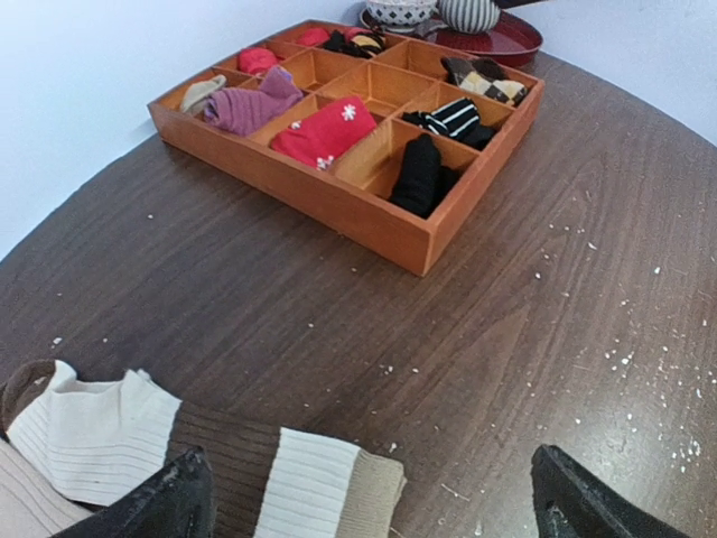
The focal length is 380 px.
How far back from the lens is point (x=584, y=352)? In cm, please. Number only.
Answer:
22.5
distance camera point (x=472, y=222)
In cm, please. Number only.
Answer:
28.8
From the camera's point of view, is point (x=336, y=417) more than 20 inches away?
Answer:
no
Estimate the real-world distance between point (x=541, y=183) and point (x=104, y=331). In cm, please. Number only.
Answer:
39.1
